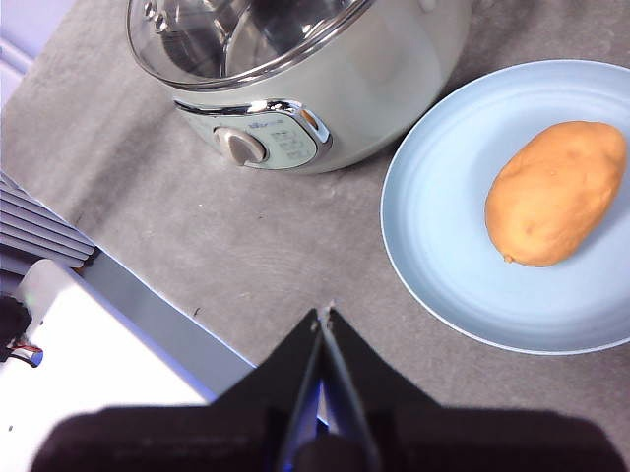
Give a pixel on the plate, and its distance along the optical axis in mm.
(453, 247), 314 millimetres
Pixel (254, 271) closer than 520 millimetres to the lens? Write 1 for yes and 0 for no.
1
